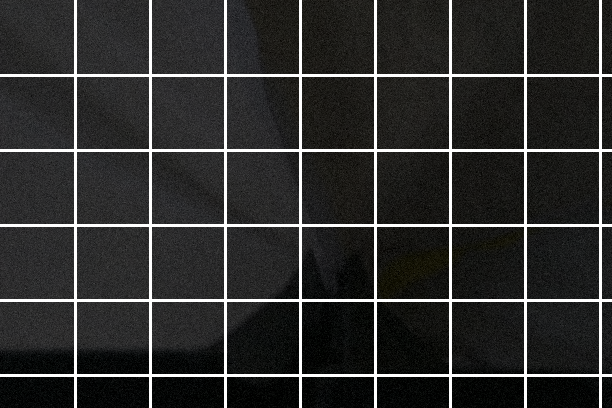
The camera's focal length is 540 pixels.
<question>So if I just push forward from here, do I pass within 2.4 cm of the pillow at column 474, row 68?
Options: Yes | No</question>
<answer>No</answer>
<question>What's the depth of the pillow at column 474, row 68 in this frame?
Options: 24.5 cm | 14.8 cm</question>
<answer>14.8 cm</answer>
